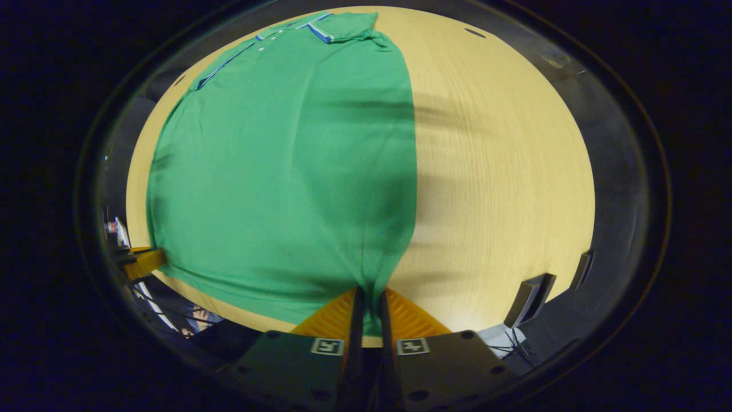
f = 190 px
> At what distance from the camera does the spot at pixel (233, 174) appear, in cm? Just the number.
12.7
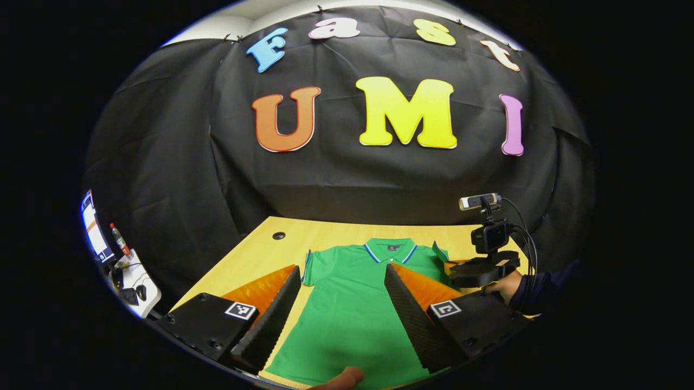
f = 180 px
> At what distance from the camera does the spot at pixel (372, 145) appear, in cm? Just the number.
54.5
